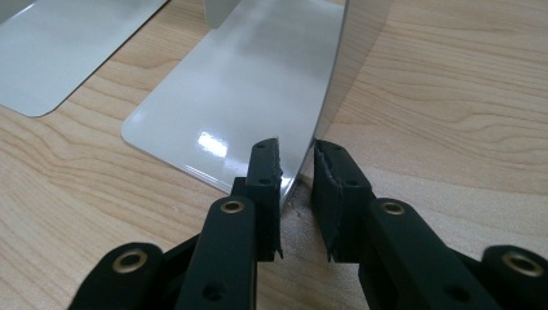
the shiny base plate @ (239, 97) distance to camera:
14 cm
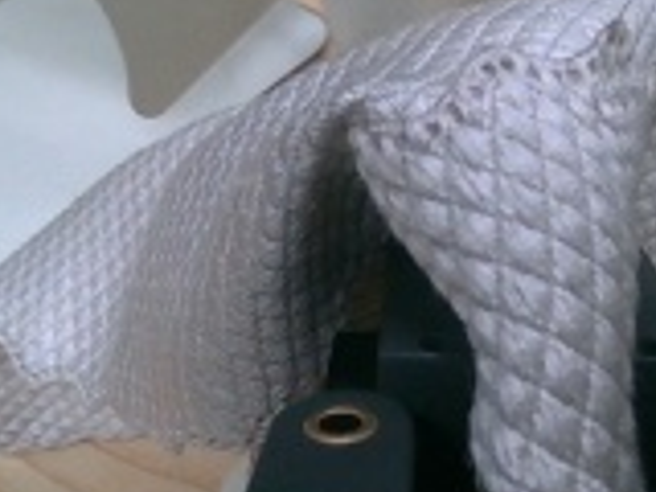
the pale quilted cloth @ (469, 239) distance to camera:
8 cm
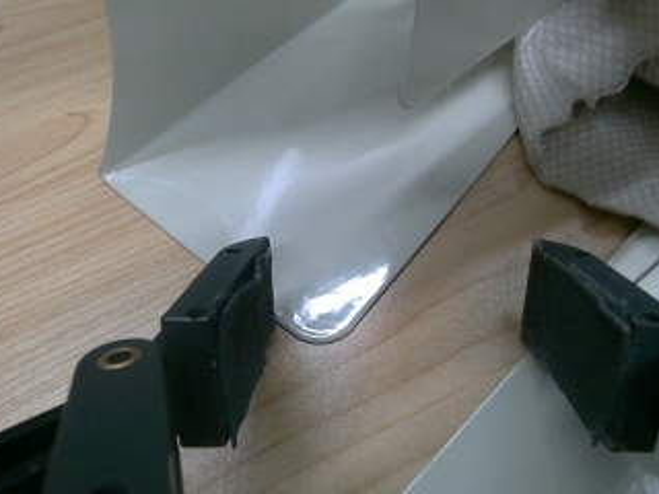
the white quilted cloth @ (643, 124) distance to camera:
13 cm
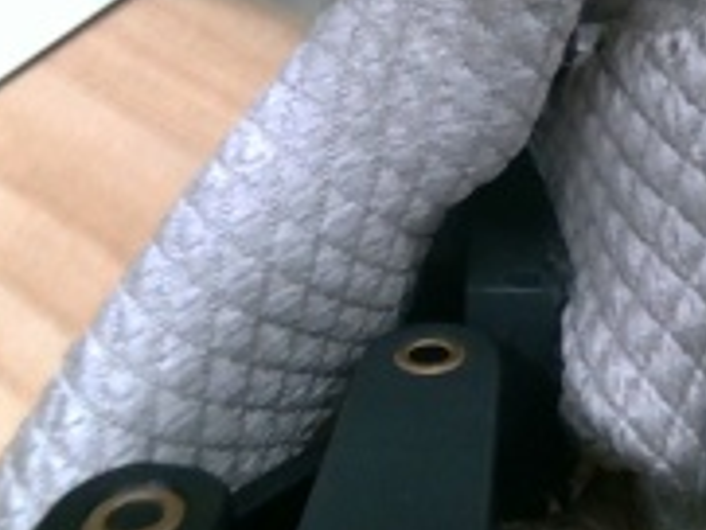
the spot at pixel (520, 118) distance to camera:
8 cm
